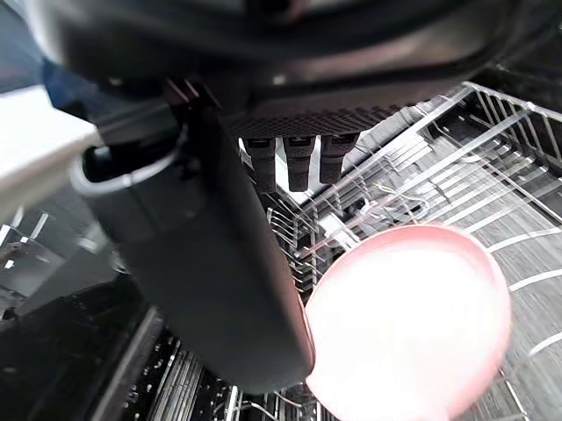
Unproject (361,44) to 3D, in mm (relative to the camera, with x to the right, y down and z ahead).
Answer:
(12, -27, 42)

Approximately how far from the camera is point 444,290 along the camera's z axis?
23.4 centimetres

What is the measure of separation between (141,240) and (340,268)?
0.890 feet

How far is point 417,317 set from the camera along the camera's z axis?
9.54 inches

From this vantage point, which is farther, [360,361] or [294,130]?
[360,361]

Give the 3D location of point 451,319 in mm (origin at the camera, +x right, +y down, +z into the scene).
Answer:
(140, 88, 220)

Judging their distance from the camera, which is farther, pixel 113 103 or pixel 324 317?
pixel 324 317

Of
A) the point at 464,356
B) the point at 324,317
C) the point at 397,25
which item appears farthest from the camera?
the point at 324,317

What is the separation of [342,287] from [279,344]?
22.8cm

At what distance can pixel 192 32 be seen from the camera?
0.127ft

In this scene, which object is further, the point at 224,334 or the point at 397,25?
the point at 224,334

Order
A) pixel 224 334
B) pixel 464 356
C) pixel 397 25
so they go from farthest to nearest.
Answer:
pixel 464 356 > pixel 224 334 > pixel 397 25

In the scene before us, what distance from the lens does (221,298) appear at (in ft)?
0.204

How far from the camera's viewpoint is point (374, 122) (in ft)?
0.251

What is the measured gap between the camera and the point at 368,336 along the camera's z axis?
261 millimetres

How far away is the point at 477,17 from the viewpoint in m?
0.042

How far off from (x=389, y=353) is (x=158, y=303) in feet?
0.809

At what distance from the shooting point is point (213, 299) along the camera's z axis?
2.42 inches

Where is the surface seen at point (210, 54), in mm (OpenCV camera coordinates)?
(-12, -25, 42)

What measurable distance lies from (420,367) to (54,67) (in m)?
0.276

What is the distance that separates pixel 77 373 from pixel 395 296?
263 mm

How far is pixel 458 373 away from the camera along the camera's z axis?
0.634 feet

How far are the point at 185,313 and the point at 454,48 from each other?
7.6 cm
